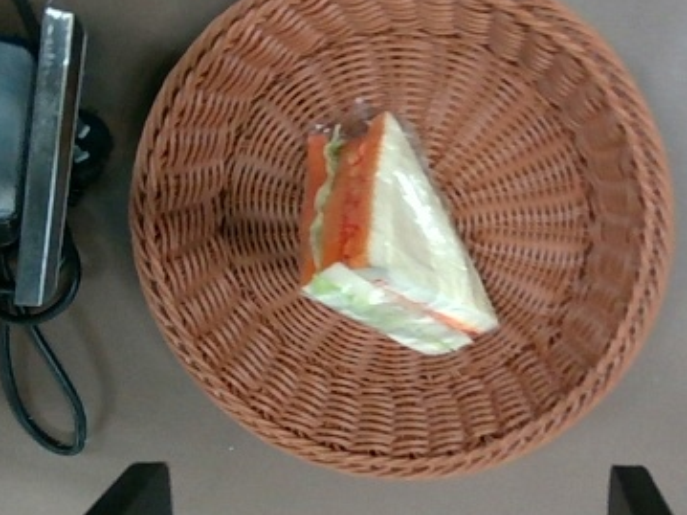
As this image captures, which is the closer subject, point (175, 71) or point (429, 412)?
point (175, 71)

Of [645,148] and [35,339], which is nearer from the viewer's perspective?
[645,148]

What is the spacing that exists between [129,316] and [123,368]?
1.46 inches

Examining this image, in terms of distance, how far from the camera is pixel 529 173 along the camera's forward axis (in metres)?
0.414

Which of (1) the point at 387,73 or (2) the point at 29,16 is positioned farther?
(2) the point at 29,16

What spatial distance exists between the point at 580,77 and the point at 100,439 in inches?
15.35

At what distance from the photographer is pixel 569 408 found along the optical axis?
414 millimetres

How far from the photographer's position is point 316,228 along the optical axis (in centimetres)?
36.2

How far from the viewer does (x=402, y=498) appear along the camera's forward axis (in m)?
0.510

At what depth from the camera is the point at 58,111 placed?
38.2 cm

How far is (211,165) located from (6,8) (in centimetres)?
14.8

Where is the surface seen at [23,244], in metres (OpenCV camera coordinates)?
(-0.160, -0.007, 0.402)

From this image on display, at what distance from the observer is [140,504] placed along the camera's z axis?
0.141m

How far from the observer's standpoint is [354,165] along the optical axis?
0.382 meters

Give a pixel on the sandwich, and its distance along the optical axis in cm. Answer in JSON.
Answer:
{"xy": [389, 236], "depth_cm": 34.1}

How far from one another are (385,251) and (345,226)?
0.087 ft

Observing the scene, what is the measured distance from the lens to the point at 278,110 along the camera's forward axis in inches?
16.96

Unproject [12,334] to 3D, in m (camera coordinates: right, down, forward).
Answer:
(-0.210, 0.049, 0.514)
